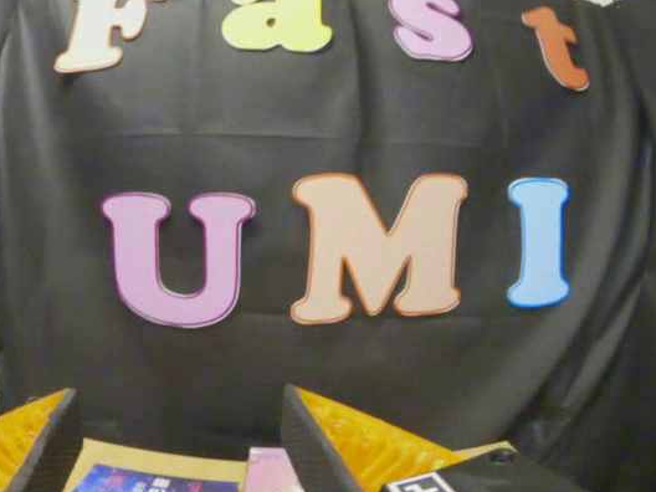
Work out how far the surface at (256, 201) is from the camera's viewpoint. 31.9 inches
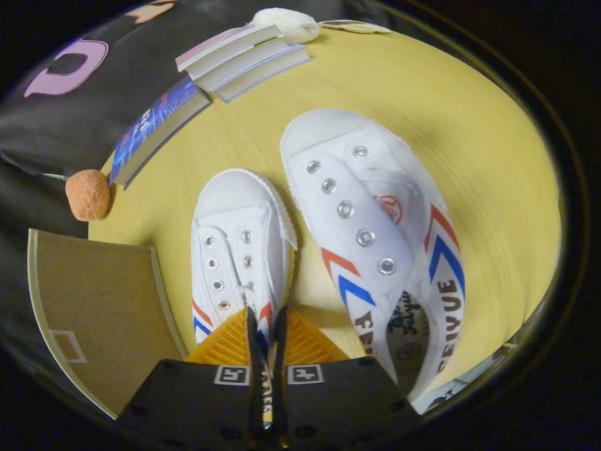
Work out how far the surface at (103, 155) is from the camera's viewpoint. 18.4 inches
